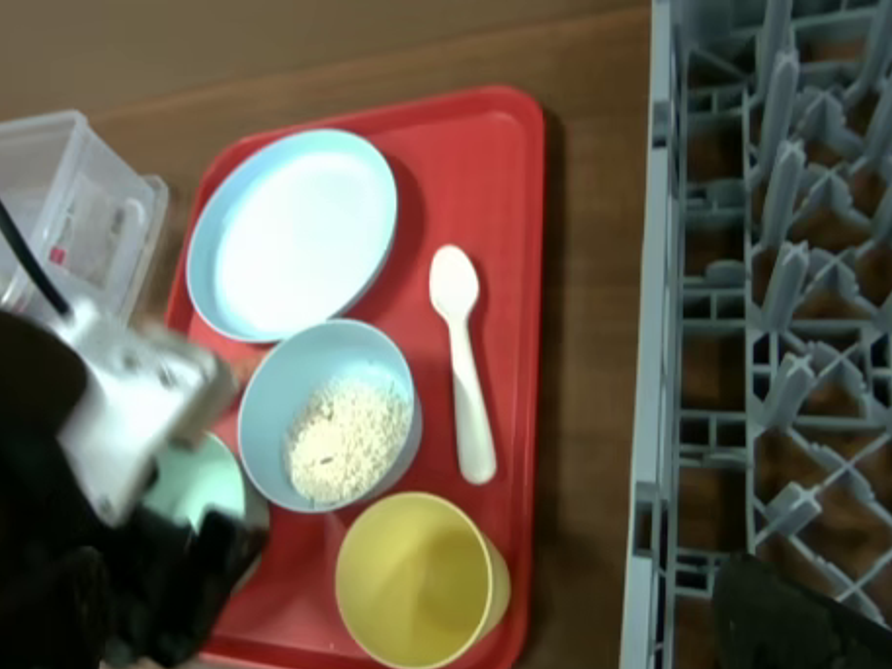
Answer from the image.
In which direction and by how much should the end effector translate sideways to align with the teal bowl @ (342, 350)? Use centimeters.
4.7 centimeters left.
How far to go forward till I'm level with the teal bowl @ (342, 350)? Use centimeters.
Approx. 30.3 centimeters.
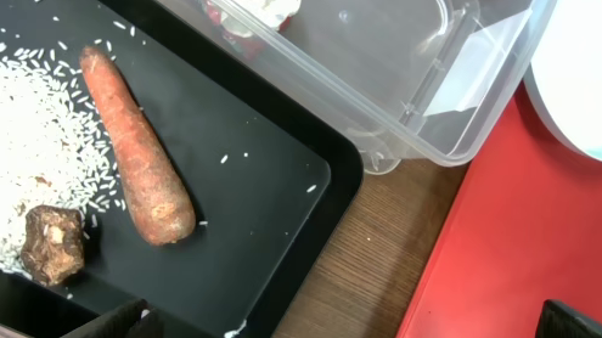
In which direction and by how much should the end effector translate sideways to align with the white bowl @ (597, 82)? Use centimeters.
24.7 centimeters right.
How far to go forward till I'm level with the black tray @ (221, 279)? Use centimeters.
Approx. 14.3 centimeters.
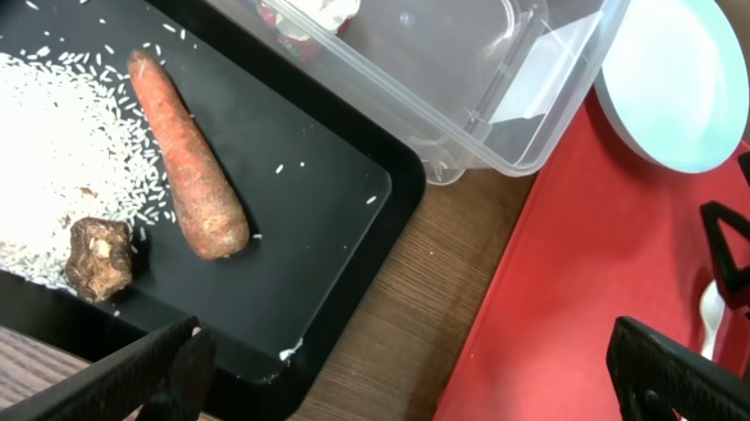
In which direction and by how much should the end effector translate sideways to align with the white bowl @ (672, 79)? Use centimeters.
24.7 centimeters right.
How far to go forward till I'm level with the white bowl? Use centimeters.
Approx. 32.4 centimeters.
